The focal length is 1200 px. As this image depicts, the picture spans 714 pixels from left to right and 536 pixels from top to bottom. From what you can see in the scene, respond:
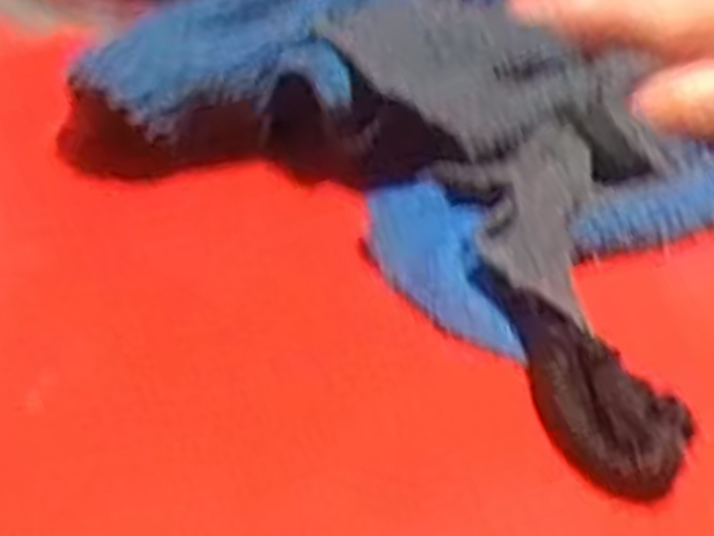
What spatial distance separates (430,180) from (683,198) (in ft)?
0.198

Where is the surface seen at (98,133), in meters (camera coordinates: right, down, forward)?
(-0.058, -0.030, 0.269)

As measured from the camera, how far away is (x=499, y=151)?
0.274 m

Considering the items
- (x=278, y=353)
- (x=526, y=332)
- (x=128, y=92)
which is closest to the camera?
(x=526, y=332)

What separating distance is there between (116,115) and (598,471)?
0.134 metres

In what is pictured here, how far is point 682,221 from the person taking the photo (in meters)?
0.276

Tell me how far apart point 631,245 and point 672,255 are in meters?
0.011

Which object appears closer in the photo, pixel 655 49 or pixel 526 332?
pixel 526 332

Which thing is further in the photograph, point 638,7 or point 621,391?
point 638,7

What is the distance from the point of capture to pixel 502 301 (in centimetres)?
23.0

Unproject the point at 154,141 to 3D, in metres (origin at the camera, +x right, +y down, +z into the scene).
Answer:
(-0.045, -0.028, 0.270)

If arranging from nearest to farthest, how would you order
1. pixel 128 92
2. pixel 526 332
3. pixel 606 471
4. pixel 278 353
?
pixel 606 471 < pixel 526 332 < pixel 128 92 < pixel 278 353

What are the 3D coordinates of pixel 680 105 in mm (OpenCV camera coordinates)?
(80, -40, 304)

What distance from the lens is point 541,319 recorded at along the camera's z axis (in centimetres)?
22.4

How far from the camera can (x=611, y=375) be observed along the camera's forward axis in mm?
207

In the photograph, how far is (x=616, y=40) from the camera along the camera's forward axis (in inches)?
12.24

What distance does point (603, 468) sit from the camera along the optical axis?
19.4cm

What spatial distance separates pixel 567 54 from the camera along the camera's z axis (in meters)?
0.303

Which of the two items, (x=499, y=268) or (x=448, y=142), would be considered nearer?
(x=499, y=268)

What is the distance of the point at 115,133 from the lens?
26.9 cm

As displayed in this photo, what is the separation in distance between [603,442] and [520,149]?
0.312 ft

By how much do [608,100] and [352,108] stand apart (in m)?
0.068

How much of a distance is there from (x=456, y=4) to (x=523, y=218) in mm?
88
